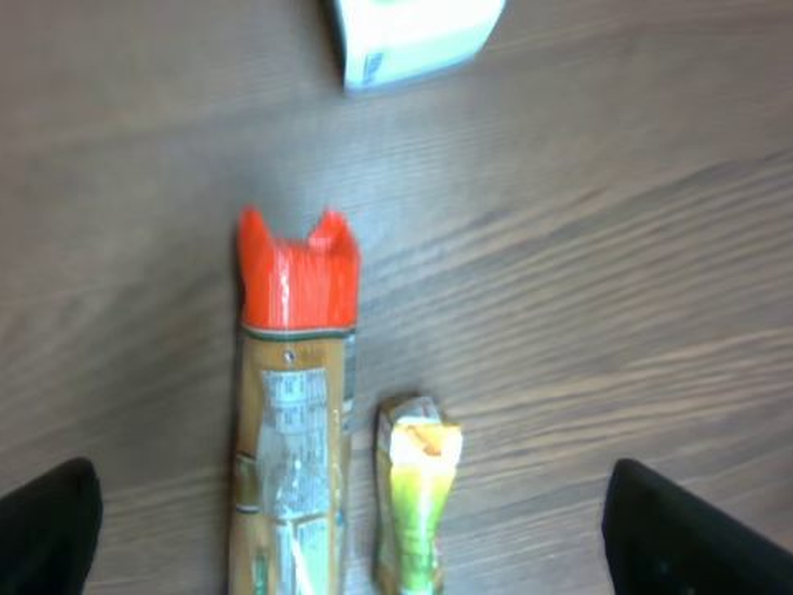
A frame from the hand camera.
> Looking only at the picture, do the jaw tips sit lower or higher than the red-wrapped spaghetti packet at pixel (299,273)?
lower
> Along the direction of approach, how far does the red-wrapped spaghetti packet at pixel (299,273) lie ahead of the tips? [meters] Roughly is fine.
about 0.19 m
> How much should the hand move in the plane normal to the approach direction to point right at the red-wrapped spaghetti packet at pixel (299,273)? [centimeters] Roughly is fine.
2 cm to the left, then 4 cm down
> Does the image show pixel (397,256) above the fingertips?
yes
